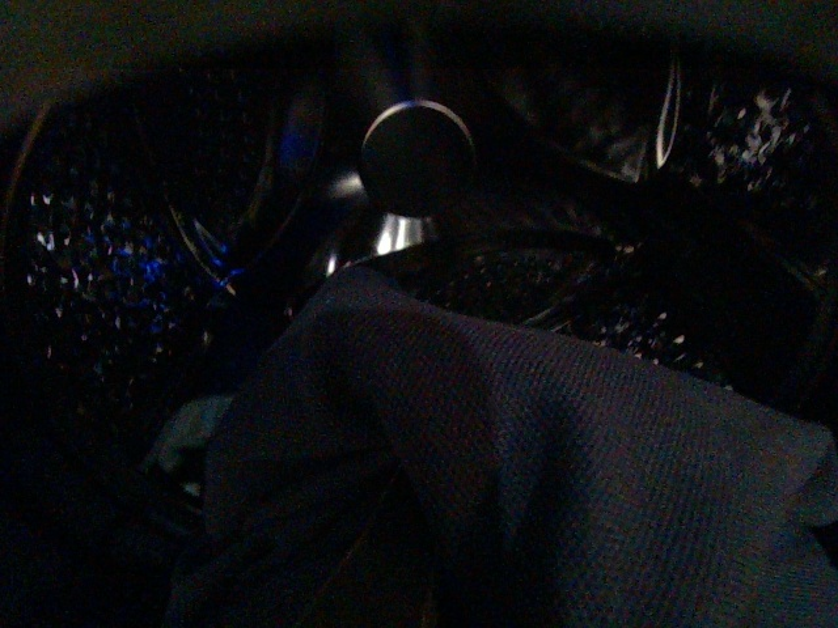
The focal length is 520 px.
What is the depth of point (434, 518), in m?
0.069
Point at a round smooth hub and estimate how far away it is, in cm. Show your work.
Location: (415, 157)
Endpoints: (373, 199), (456, 115)
Span in the image = √((456 - 373)² + (199 - 115)²) = 118 px
Real span ≈ 10.9 cm
Distance from the camera = focal length · real span / span in the image = 520 · 10.9 / 118 = 48.0 cm
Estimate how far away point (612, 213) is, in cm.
52.5
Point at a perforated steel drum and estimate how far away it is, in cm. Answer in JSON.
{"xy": [105, 250], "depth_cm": 36.9}
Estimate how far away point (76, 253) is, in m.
0.341
